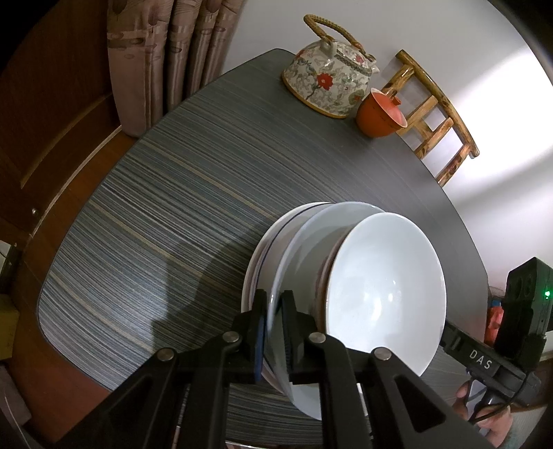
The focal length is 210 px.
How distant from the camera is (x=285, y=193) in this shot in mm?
214

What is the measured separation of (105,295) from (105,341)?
3.7cm

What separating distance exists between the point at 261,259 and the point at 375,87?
671mm

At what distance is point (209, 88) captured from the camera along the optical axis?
0.214 metres

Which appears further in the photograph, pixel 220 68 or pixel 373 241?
pixel 220 68

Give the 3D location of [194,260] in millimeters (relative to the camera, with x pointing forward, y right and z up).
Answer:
(162, -63, -17)

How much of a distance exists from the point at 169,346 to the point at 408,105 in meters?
0.780

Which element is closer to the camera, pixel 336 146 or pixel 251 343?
pixel 251 343

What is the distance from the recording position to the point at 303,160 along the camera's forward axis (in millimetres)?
238

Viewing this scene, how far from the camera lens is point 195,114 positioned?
196 mm

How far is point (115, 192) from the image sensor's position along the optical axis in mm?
145

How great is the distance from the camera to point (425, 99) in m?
0.404

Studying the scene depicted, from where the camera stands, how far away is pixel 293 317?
0.299 ft

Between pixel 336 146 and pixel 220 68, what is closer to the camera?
pixel 336 146

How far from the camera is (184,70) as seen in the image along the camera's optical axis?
0.485 m

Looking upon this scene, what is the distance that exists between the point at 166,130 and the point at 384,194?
12.08 inches

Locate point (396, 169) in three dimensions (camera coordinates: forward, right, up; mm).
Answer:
(336, 234, 130)
